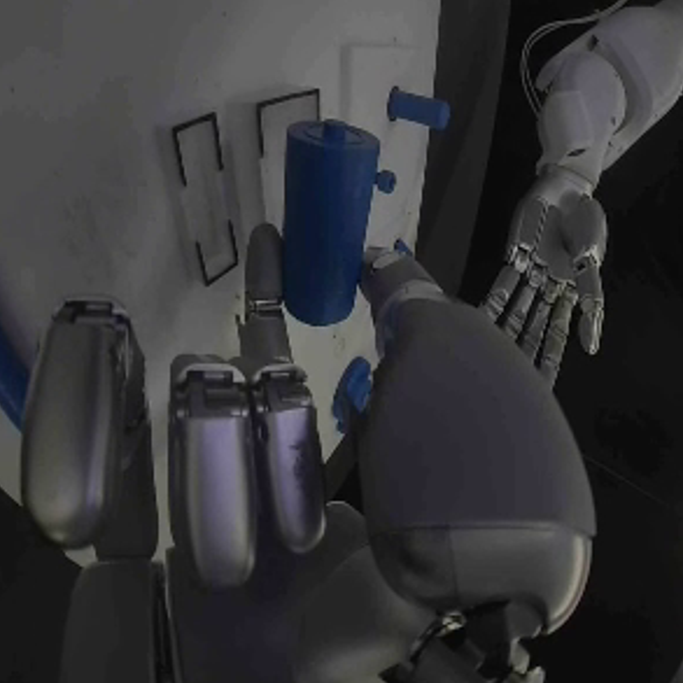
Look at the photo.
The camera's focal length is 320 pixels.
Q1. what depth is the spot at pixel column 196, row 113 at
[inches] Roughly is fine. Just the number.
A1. 4

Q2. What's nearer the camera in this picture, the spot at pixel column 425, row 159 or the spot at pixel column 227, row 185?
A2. spot at pixel column 227, row 185

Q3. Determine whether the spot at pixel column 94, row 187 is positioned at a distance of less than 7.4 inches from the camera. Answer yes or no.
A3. yes

